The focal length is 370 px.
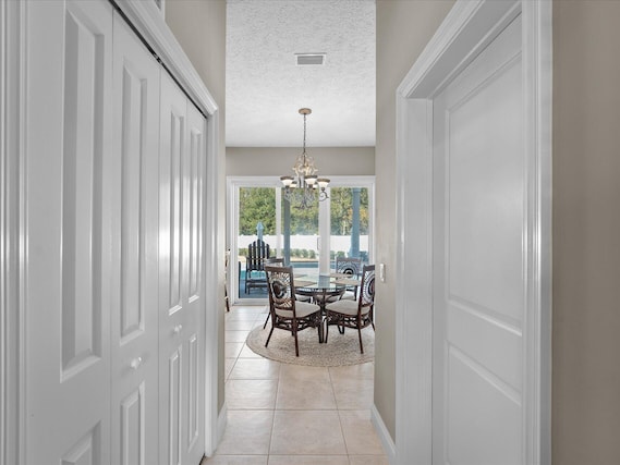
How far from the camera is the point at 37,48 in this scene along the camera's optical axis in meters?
0.73

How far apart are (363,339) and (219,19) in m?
3.68

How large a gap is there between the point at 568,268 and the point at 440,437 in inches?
53.7

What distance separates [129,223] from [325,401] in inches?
90.1

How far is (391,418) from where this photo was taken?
2100 mm

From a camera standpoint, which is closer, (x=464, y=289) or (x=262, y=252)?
(x=464, y=289)

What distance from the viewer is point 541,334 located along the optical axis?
852 millimetres

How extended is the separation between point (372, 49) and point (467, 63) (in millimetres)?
1992

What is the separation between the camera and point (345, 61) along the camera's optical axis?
3.48 m

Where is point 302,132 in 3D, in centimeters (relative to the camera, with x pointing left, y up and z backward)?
(12, 159, -582)

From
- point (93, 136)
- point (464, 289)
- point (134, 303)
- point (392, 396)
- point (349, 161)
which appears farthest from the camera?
point (349, 161)

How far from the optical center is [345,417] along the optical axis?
263 cm

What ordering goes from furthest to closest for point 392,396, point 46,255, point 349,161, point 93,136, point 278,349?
point 349,161, point 278,349, point 392,396, point 93,136, point 46,255

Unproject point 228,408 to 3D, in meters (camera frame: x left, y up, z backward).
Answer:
(0.61, -1.32, -2.73)

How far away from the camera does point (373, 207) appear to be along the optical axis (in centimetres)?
680

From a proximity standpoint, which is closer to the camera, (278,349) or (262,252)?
(278,349)

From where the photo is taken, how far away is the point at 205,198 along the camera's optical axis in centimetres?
209

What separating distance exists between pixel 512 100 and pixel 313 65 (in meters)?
2.68

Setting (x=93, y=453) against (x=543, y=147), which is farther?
(x=93, y=453)

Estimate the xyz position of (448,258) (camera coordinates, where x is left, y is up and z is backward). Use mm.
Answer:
(-653, -124, -1741)

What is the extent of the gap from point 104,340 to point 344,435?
1.88 metres

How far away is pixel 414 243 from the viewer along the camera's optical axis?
6.03 ft

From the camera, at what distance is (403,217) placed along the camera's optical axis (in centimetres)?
184
